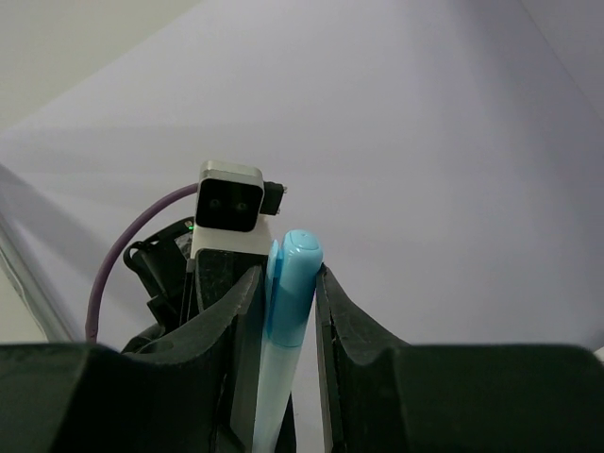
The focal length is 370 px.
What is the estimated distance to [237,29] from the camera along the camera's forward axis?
25.71 inches

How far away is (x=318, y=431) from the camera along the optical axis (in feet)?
2.298

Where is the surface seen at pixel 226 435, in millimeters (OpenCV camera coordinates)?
(-16, 43, 77)

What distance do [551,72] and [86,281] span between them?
91.9 cm

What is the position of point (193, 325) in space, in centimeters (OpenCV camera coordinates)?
(-2.7, 2.3, 9.0)

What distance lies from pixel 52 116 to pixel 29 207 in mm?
170

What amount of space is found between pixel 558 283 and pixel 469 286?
16.3 cm

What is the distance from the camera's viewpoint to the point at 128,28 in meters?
0.652

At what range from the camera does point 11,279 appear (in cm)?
66.1

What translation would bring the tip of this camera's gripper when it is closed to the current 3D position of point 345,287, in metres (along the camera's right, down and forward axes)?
(0.082, 0.087, 0.534)

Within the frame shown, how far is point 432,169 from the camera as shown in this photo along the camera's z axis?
26.29 inches

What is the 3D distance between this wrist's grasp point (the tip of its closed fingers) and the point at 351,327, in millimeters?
65

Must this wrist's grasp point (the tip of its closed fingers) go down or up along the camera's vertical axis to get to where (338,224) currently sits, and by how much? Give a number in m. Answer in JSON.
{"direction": "up", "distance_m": 0.029}

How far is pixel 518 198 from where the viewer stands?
66.8 centimetres

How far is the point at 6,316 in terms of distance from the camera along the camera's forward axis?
2.213 ft

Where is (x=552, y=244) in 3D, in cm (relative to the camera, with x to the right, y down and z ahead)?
(45.3, 2.8, 67.2)

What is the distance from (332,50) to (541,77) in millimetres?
374

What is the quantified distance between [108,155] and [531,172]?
765 millimetres

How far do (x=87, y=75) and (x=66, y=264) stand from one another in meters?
0.343

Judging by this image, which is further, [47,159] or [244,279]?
[47,159]

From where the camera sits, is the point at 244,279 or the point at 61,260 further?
the point at 61,260

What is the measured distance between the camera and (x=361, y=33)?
65.4 cm

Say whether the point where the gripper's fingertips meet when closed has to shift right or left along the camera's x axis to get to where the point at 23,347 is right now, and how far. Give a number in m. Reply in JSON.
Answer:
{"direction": "left", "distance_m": 0.021}

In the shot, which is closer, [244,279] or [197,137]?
[244,279]

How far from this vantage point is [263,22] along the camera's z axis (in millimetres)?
652
